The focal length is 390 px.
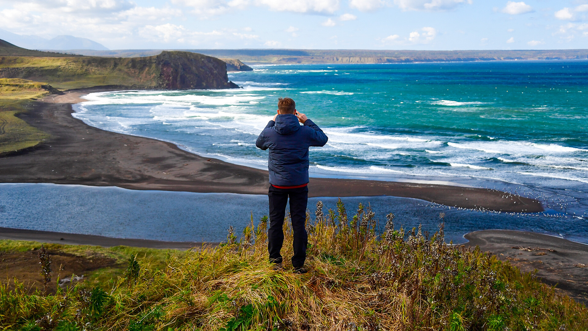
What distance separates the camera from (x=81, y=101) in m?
48.7

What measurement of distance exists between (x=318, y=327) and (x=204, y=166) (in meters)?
16.7

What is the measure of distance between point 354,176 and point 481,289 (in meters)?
14.3

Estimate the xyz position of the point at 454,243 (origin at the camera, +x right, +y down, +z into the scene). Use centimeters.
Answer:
(467, 226, 1145)

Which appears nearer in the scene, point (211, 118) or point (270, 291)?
point (270, 291)

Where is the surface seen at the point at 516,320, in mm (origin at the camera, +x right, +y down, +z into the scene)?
(2380, 1653, 4195)

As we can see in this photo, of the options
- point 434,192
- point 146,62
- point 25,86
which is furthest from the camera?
point 146,62

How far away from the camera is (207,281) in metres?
4.71

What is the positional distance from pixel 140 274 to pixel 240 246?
1442 mm

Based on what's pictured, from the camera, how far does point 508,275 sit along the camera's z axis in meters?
7.22

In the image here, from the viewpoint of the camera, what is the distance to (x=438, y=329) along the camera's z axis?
394 centimetres

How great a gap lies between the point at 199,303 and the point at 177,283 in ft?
1.95

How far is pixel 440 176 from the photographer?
1883 centimetres

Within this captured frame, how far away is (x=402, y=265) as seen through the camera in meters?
4.73

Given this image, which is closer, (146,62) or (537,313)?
(537,313)

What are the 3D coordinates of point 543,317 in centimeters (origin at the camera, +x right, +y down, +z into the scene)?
(294, 178, 462)

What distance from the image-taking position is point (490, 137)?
28.0m

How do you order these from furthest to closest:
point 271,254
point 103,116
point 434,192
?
point 103,116, point 434,192, point 271,254

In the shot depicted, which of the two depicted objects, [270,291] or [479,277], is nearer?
[270,291]

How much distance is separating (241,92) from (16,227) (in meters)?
60.0

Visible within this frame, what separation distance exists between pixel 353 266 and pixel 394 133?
2701cm

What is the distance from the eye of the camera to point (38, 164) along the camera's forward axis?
19500mm

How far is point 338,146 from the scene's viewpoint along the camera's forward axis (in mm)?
26312
